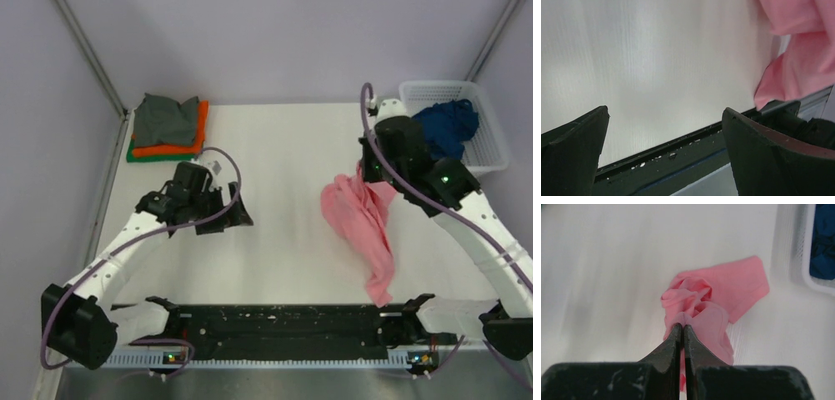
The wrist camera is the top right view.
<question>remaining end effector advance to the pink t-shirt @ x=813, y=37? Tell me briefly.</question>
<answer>The pink t-shirt @ x=813, y=37 is 20.0 centimetres ahead.</answer>
